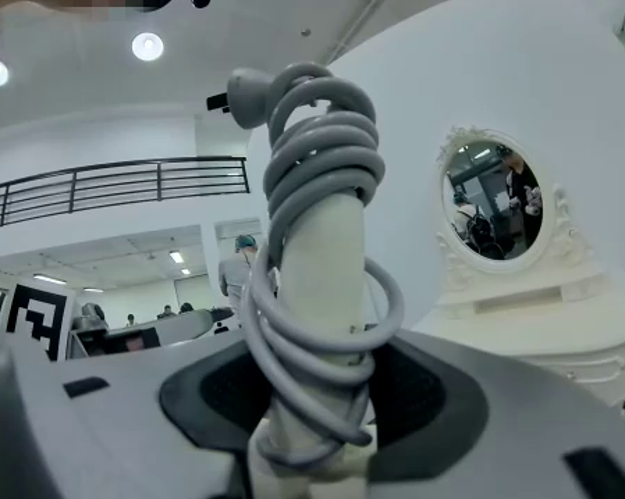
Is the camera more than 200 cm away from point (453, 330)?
no

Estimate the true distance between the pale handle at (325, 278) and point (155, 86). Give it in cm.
541 cm

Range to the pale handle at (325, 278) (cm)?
9 cm

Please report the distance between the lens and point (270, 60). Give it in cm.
359 cm

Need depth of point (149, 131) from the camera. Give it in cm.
326 cm

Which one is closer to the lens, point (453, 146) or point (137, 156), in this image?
point (453, 146)

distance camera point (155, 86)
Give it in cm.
298 cm

